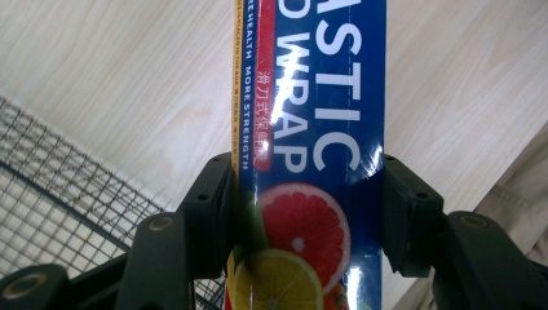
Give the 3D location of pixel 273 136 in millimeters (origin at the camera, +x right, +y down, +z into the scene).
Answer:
(0, -6, 85)

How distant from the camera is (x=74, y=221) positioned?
0.243 metres

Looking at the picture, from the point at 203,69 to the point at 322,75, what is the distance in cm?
17.3

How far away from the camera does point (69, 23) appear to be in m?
0.228

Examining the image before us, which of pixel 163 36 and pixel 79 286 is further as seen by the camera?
pixel 163 36

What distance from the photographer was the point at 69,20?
8.95 inches

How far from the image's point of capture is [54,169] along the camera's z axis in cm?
23.9

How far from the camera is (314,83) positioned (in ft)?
0.279

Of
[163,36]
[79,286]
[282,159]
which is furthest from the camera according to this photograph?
[163,36]

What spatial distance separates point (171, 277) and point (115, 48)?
238 mm

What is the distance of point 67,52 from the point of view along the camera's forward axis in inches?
9.05

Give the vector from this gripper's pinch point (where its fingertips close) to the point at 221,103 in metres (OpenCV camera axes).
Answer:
(-0.054, -0.051, 0.124)

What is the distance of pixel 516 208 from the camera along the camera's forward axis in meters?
0.296

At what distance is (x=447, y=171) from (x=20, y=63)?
37.4cm

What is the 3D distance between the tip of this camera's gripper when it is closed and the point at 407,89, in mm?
175

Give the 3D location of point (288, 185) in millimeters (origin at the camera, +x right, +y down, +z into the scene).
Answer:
(4, 9, 83)

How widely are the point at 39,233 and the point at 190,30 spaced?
0.219m

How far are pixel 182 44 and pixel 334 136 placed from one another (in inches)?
7.65

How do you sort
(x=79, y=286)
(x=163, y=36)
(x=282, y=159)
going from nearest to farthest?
(x=79, y=286) → (x=282, y=159) → (x=163, y=36)

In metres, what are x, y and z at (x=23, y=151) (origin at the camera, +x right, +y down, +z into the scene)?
(-0.213, -0.003, 0.237)

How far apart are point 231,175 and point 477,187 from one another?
0.826ft

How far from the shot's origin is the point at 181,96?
9.28 inches

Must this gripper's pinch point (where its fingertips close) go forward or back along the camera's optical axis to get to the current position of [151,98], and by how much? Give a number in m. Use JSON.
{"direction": "forward", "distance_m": 0.122}

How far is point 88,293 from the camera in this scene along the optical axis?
62 mm

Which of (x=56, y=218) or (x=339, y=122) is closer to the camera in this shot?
(x=339, y=122)

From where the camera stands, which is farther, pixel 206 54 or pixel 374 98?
pixel 206 54

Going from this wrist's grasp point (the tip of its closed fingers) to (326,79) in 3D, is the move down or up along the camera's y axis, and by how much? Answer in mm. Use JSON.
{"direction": "up", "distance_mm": 30}
